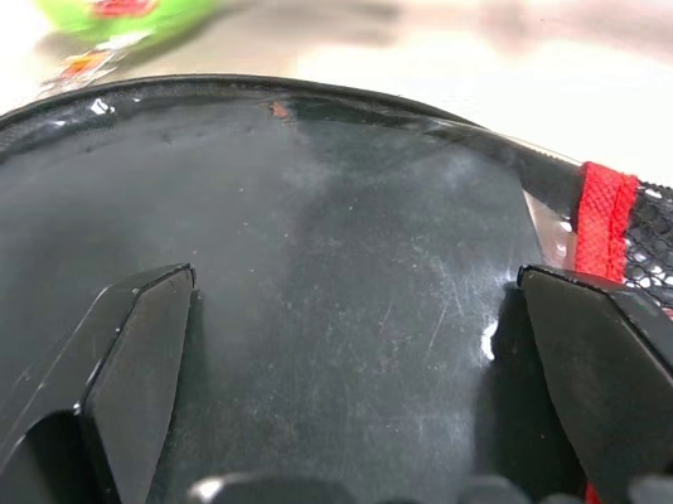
As far as I can tell, the point at (466, 343) is 0.10 metres from the camera.
Along the camera's viewing axis, the point at (182, 42) is 0.21 metres out.
When the point at (64, 130) and the point at (605, 484) are compared by camera distance, the farther is the point at (64, 130).
Between the point at (294, 209) and the point at (213, 425), the object deeper in the scene is the point at (294, 209).
Relative to the camera, the point at (471, 92) sits at a depth of 0.19 metres.
Measured in 3D, the distance from the point at (182, 42) to the point at (605, 484) is 0.21 metres.
distance from the point at (466, 343) to the point at (471, 92) is roughly 0.13 metres
